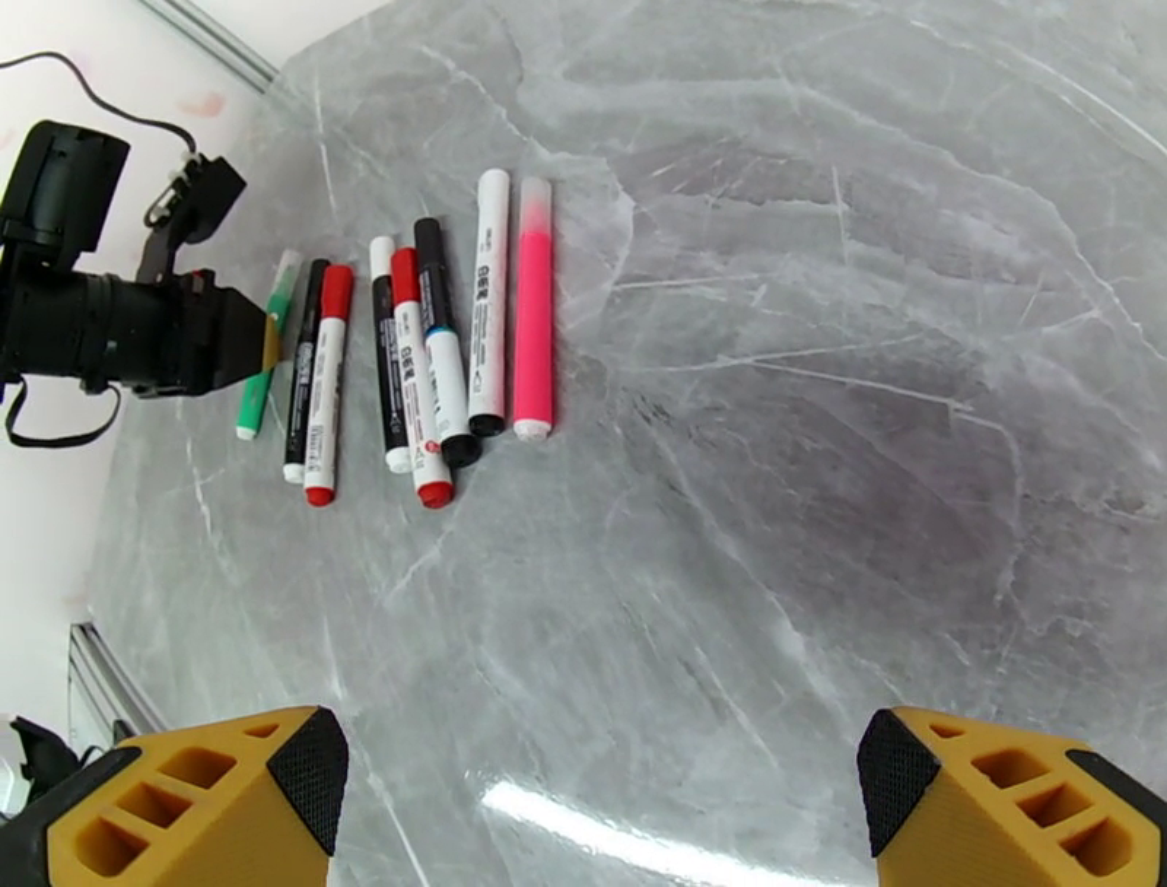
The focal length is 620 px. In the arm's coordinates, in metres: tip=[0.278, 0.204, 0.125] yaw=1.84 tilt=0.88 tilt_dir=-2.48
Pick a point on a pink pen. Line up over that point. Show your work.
Pink pen: pixel (533, 315)
Where the gripper would land: (756, 690)
Error right in the image ~ -0.081 m
Error up in the image ~ 0.153 m
Image right, in the arm's axes = (cos(yaw), sin(yaw)) = (cos(1.84), sin(1.84)) = (-0.266, 0.964)
Image up, in the arm's axes = (-sin(yaw), cos(yaw)) = (-0.964, -0.266)
Move = error right * image right + error up * image up = -0.081 * (-0.266, 0.964) + 0.153 * (-0.964, -0.266) = (-0.126, -0.119) m
Target = tip + move = (0.278, 0.204) + (-0.126, -0.119) = (0.152, 0.085) m
Length of the move = sqrt((-0.126)**2 + (-0.119)**2) = 0.173 m
Lined up before moving (within 0.02 m)? 0.173 >= 0.02, so no
